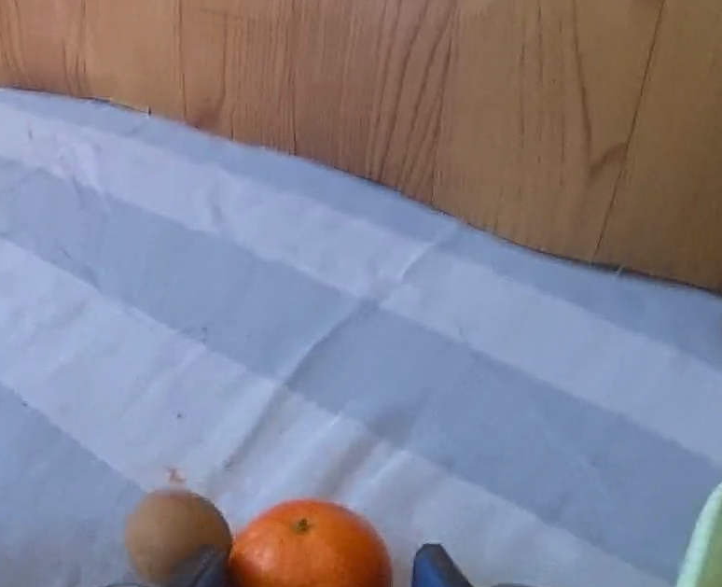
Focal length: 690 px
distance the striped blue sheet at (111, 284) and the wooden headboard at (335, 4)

17.8 cm

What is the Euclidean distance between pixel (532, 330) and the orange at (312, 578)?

17.0 cm

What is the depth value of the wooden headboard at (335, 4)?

33.0 cm

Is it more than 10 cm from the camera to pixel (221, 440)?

yes

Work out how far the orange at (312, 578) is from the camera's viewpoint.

13.1 cm

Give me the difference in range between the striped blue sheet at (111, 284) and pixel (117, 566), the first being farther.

10.4 cm

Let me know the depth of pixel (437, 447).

21.4 cm

